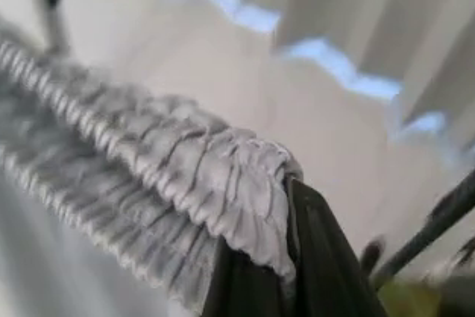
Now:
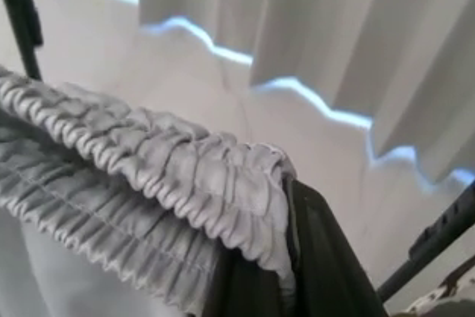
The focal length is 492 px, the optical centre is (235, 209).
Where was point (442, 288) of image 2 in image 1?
[458, 257]
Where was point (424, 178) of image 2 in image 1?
[451, 144]
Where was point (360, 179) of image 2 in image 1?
[382, 148]
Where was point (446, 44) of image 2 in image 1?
out of view
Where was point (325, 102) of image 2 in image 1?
[352, 64]
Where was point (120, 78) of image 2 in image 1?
[142, 38]
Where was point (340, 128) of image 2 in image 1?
[364, 95]
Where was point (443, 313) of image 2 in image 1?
[457, 284]
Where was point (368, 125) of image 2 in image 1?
[393, 92]
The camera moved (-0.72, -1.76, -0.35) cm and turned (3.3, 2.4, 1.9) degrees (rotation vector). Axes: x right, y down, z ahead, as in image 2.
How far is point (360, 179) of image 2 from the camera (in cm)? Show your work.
Match in image 1: (382, 148)
Lens distortion: small
Without the rotation = (382, 148) rotated by (-3.3, -2.4, -1.9) degrees = (357, 173)
Disparity in y = 173 − 179 = -6 px, too small to triangulate
Depth by eye ≈ 136.2 cm
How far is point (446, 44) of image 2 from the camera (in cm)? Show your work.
Match in image 1: out of view, so can't triangulate
Depth by eye ≈ 107.1 cm
